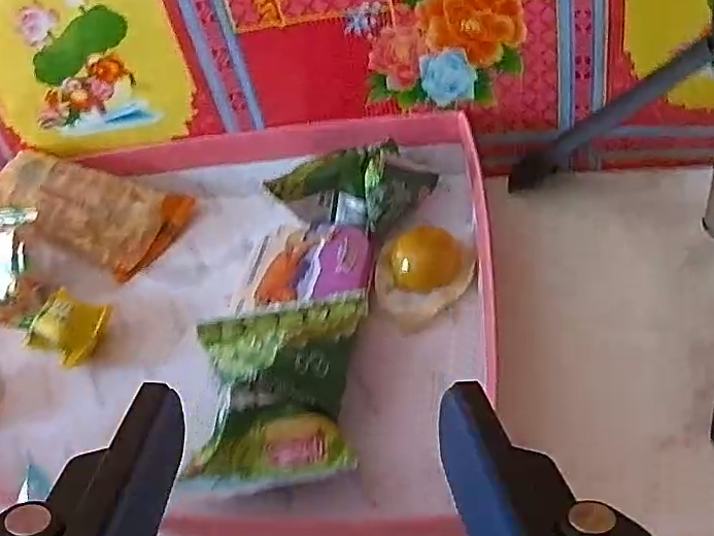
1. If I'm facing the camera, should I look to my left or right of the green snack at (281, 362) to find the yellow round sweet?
left
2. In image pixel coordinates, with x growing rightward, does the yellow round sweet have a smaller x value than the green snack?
no
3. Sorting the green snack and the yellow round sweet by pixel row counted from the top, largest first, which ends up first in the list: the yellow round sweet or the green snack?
the green snack
